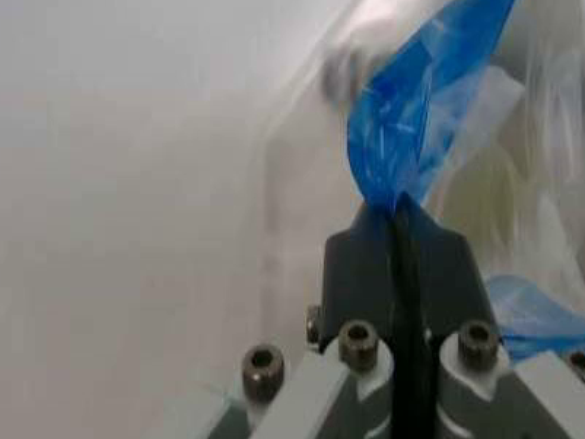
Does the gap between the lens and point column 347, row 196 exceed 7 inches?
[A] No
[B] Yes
B

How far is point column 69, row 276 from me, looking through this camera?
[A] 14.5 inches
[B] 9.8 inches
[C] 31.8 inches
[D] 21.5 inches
A

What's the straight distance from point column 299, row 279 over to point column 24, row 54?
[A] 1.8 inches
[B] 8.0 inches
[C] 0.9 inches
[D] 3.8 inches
B

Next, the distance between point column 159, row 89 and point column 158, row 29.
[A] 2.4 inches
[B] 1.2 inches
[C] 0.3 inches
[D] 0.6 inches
B

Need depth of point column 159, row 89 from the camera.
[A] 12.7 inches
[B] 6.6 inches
A

